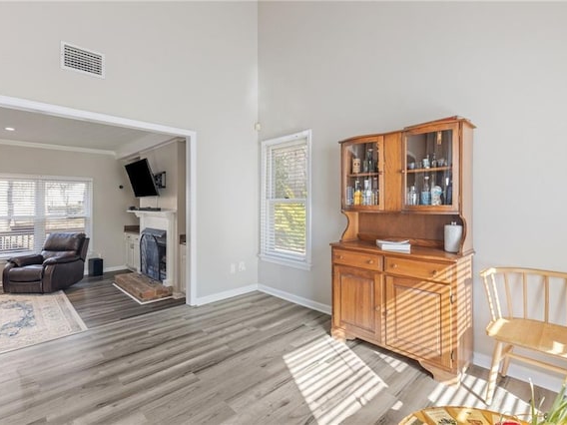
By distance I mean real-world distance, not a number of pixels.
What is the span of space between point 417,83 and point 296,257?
2.45m

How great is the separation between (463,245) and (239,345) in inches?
85.9

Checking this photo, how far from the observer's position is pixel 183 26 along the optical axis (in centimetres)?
381

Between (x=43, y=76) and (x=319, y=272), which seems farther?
(x=319, y=272)

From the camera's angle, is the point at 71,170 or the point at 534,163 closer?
the point at 534,163

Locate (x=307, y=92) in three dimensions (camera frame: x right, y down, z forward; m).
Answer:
(0.32, -1.55, 3.90)

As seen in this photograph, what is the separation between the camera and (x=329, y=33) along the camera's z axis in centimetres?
365

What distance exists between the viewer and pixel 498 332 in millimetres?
2049

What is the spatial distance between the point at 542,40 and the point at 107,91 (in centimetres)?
392

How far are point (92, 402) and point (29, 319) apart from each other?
2359mm

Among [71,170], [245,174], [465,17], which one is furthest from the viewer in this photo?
[71,170]

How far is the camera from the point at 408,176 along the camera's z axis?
8.62 ft

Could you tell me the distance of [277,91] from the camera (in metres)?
4.31

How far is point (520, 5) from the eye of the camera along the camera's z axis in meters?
2.34

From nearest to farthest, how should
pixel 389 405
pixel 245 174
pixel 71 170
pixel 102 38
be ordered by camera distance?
pixel 389 405 → pixel 102 38 → pixel 245 174 → pixel 71 170

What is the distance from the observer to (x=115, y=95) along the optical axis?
10.7 ft

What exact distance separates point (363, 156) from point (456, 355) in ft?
6.03

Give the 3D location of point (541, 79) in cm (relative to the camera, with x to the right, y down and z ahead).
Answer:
(192, -99, 226)

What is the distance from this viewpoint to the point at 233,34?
170 inches

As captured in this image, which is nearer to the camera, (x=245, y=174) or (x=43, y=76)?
(x=43, y=76)

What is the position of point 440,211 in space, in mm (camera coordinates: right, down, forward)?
(1264, -12, 2431)

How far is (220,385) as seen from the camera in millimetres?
2284

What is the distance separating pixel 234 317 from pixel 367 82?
10.1ft
